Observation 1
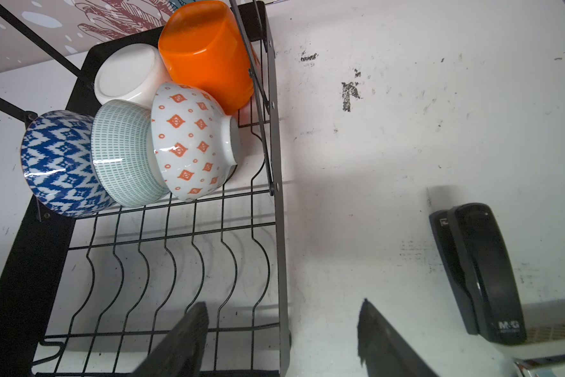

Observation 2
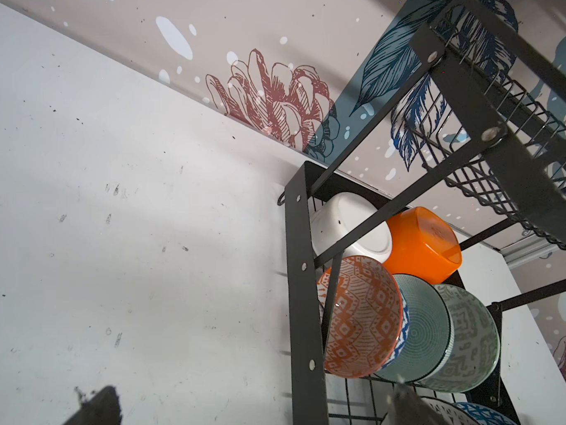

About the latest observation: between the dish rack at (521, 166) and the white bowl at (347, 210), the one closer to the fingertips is the dish rack.
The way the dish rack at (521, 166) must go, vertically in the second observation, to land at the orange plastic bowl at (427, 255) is down.
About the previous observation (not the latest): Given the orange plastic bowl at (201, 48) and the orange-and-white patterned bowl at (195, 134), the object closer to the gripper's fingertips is the orange-and-white patterned bowl.
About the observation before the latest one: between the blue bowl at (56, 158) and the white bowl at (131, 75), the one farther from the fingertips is the white bowl.
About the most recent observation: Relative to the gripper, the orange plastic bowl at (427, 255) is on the right.
